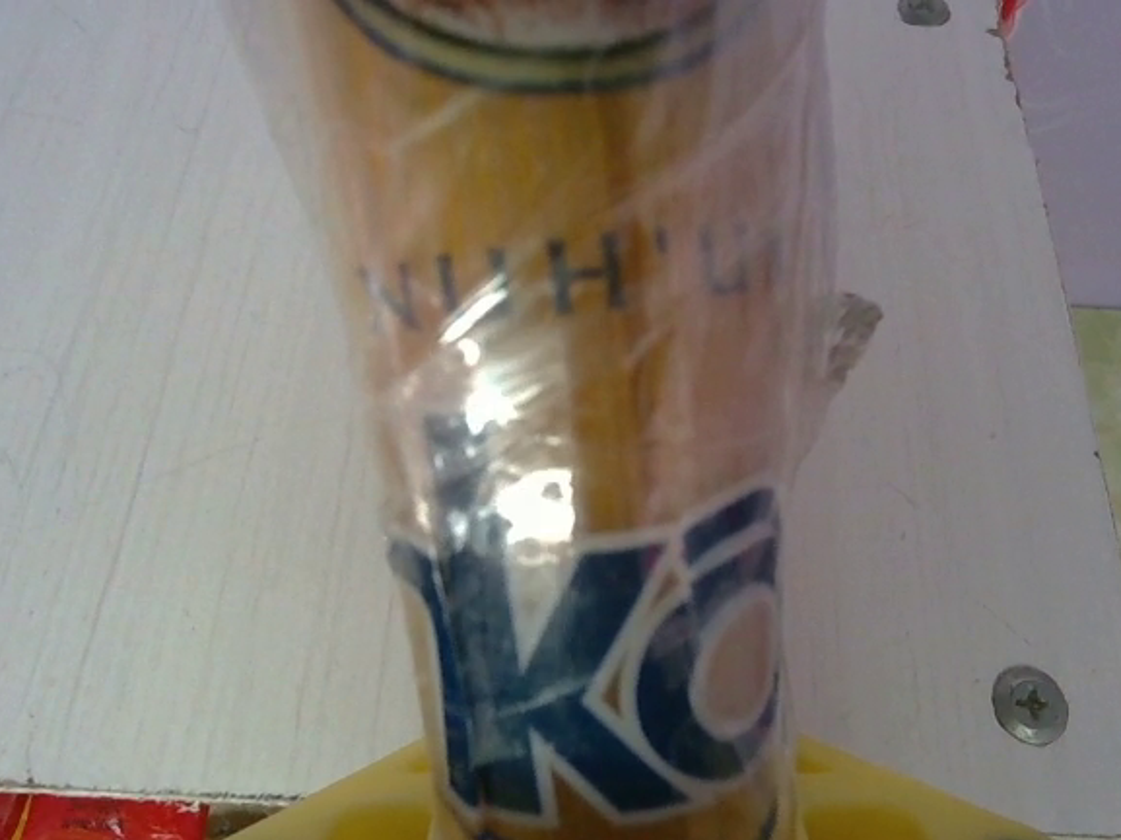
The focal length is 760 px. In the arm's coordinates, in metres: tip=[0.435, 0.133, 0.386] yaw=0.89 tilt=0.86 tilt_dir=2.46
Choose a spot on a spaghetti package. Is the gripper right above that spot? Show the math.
Spaghetti package: pixel (570, 199)
Where the gripper would land: (622, 764)
Offset right in the picture ~ -0.002 m
Offset up in the picture ~ 0.032 m
Picture right, in the arm's axes = (cos(yaw), sin(yaw)) = (cos(0.89), sin(0.89)) = (0.629, 0.777)
Picture up, in the arm's axes = (-sin(yaw), cos(yaw)) = (-0.777, 0.629)
Move = offset right * picture right + offset up * picture up = -0.002 * (0.629, 0.777) + 0.032 * (-0.777, 0.629) = (-0.026, 0.019) m
Goal = tip + move = (0.435, 0.133) + (-0.026, 0.019) = (0.409, 0.152) m
Distance to move = sqrt((-0.026)**2 + 0.019**2) = 0.032 m
Lined up (within 0.02 m)? 0.032 >= 0.02, so no
